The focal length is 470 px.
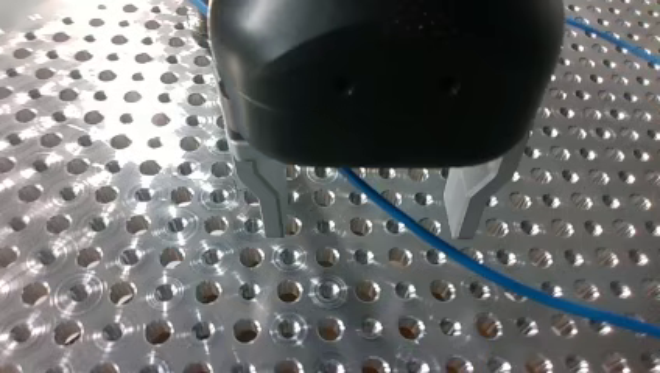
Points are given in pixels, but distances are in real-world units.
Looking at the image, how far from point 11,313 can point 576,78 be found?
11.16 inches

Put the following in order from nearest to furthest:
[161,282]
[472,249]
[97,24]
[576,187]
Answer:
[161,282] < [472,249] < [576,187] < [97,24]

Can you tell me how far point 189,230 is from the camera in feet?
0.592

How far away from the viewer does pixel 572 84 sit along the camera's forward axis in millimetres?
257

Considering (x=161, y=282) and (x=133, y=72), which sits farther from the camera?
(x=133, y=72)

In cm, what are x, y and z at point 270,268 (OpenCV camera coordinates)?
(-2.4, 2.5, 17.4)

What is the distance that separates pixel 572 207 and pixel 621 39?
151mm

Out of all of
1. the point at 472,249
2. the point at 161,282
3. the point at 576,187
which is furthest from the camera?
the point at 576,187

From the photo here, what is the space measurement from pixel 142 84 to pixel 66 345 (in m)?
0.125

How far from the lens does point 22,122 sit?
0.204 meters

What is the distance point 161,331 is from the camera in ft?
0.521

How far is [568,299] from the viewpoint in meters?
0.179

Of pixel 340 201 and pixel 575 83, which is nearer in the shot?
pixel 340 201

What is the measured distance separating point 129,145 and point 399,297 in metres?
0.129

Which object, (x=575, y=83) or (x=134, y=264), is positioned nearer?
(x=134, y=264)

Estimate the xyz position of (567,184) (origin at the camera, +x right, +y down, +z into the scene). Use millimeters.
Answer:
(104, -8, 214)

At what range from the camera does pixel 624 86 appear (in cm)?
26.1

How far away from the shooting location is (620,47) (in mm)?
284

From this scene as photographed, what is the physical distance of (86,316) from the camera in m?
0.158

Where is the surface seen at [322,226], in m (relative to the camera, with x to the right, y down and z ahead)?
(-0.005, 0.010, 0.190)

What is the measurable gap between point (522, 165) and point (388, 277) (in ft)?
0.293

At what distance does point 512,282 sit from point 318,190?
8.4 cm

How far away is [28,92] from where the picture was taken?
215 millimetres
